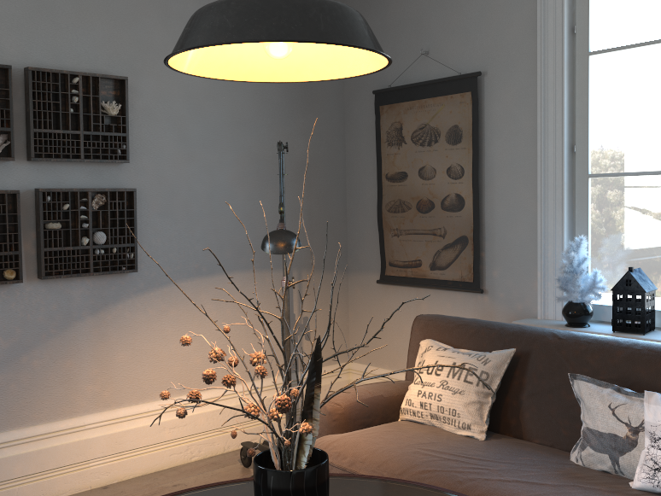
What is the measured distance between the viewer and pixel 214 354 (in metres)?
1.88

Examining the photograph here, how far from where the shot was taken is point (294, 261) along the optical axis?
448 centimetres

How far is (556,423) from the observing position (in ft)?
9.39

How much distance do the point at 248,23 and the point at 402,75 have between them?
2926mm

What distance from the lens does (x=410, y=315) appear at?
4.36 m

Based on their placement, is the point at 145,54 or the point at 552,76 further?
the point at 145,54

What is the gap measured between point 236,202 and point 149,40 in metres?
0.96

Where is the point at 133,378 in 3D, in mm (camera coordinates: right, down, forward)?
(-993, 660, 3851)

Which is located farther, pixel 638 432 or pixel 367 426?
pixel 367 426

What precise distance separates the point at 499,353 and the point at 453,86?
1.60m

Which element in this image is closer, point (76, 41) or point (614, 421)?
point (614, 421)

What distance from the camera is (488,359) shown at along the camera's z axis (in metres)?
3.00

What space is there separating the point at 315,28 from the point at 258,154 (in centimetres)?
283

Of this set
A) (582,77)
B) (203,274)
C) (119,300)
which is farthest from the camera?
(203,274)

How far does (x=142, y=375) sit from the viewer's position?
3.88m

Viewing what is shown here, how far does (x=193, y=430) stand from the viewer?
4.03 metres

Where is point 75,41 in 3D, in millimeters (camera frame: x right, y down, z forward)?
(-1196, -970, 3616)

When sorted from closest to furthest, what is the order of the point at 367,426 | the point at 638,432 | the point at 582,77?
the point at 638,432
the point at 367,426
the point at 582,77

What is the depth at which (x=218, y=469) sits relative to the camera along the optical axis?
3909 millimetres

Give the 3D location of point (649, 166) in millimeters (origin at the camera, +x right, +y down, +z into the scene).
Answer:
(1389, -353, 3258)

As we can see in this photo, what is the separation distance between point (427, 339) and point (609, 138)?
1227mm

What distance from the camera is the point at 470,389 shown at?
2.98 metres

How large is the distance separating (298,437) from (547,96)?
2.44 metres
